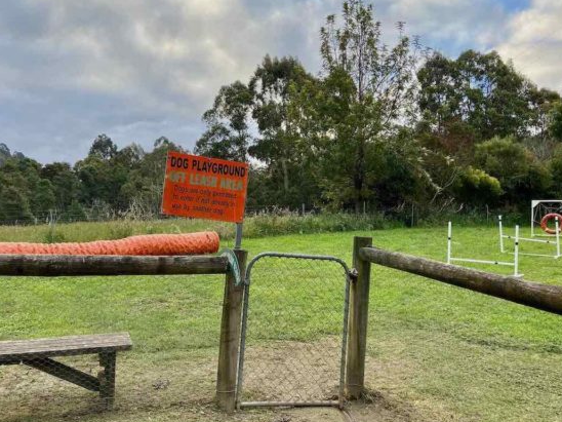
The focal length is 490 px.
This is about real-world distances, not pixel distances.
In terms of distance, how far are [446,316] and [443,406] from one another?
254 cm

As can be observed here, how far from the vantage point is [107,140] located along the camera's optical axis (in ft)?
202

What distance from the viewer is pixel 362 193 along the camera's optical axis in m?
21.3

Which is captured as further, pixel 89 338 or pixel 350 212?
pixel 350 212

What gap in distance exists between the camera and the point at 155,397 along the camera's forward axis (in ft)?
11.2

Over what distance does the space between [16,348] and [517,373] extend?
376 centimetres

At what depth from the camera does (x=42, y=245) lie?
29.6 ft

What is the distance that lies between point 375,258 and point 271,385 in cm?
130

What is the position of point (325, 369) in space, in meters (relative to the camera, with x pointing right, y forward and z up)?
(0.37, 4.11, -1.33)

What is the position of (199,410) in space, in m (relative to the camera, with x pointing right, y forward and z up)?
(-0.53, 3.19, -1.30)

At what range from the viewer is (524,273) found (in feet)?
28.0

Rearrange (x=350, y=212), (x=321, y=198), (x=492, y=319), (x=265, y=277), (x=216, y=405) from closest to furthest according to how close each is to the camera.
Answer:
(x=216, y=405) → (x=492, y=319) → (x=265, y=277) → (x=350, y=212) → (x=321, y=198)

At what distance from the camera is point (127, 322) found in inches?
213

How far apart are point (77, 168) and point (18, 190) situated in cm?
1110

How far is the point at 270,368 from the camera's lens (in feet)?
13.5

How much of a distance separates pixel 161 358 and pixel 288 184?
31.8m

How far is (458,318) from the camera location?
5.72m

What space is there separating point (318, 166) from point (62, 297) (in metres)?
16.2

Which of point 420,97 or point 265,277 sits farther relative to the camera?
point 420,97

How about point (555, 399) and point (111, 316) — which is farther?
point (111, 316)

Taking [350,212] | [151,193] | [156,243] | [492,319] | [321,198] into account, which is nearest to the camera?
[492,319]

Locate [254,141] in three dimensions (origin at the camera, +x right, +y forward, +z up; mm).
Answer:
(-1938, 36523, 5155)

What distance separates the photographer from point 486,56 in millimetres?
42698
